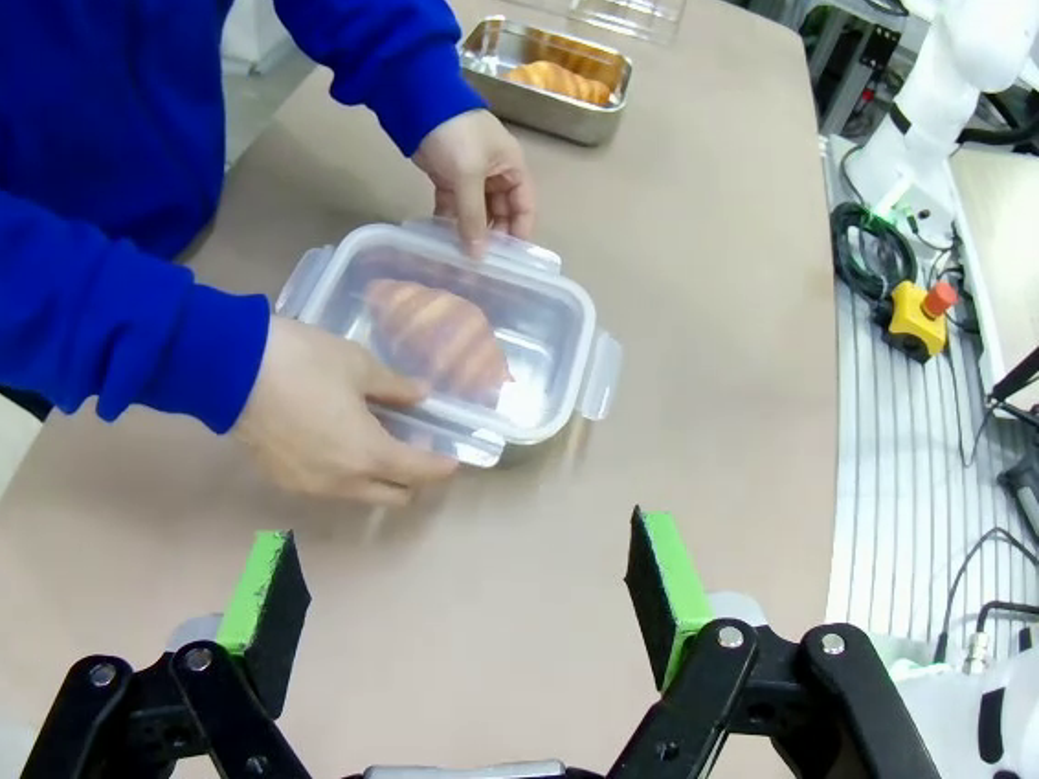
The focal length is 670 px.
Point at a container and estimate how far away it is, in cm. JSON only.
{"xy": [511, 300], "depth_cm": 49.5}
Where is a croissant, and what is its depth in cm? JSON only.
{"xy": [547, 76], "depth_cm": 66.6}
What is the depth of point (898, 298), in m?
0.736
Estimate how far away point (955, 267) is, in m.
0.818
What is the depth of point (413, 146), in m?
0.459
